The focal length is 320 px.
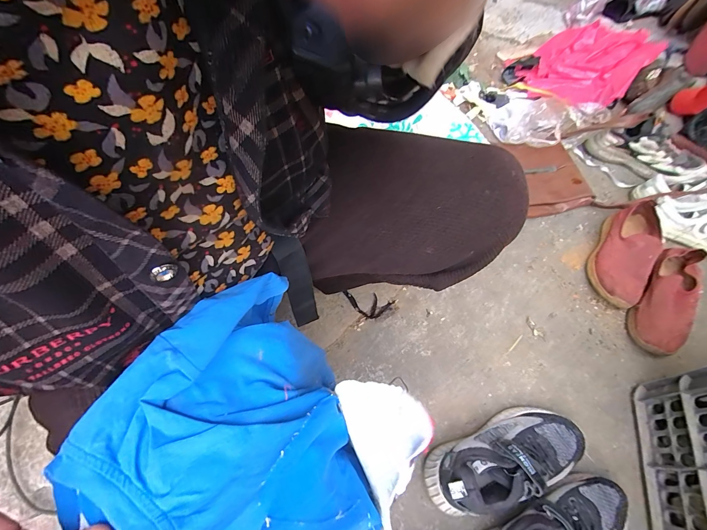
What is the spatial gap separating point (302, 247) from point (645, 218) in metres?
0.72

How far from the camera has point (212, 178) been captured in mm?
192

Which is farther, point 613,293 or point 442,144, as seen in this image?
point 613,293

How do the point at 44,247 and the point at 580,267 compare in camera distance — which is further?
the point at 580,267

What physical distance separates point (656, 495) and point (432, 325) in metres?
0.37

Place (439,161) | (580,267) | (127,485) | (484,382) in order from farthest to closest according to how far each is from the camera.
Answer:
(580,267), (484,382), (439,161), (127,485)

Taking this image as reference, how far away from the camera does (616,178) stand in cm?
76.8

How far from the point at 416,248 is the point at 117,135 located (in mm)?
233

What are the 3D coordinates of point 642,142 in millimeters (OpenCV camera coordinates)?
(642, -272, 716)

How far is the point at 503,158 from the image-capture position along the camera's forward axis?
11.18 inches

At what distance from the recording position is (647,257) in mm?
582

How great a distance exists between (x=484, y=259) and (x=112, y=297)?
293 mm

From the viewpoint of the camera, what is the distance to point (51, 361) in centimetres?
17.0

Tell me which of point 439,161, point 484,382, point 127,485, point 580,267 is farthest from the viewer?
point 580,267

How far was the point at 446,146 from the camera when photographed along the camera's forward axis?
0.30 m

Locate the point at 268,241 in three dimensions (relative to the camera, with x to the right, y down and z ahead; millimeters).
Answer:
(-76, -21, 283)

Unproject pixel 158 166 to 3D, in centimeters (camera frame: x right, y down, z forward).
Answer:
(-9.6, -4.8, 15.5)

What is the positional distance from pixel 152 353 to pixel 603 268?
72.9 cm

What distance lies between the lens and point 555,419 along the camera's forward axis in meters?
0.47

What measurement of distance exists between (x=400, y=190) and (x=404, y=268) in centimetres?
7.9

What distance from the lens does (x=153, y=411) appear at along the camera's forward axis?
0.661 ft

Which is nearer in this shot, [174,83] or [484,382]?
[174,83]

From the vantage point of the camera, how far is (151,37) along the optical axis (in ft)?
0.41
